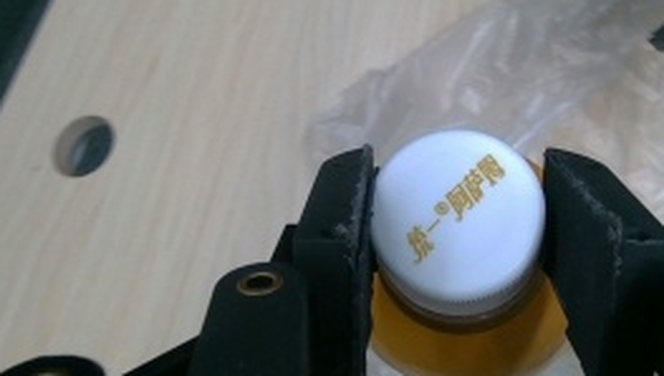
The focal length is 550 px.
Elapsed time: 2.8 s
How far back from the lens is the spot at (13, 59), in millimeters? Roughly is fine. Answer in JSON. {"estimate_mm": 1441}
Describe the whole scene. A black gripper holds a bottle with a white cap and amber-coloured contents, seen from above. The cap has gold Chinese characters printed on it. Behind it is a pale wood-grain surface with a round hole and some crumpled clear plastic.
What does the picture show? A black gripper has its jaws around a white-capped bottle above a light wooden surface with clear plastic on it.
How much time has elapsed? 2.8 s
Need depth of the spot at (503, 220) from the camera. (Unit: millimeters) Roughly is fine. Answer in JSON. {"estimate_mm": 89}
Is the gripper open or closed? Closed around a bottle
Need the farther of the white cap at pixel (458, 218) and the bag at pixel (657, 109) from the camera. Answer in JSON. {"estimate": "bag"}
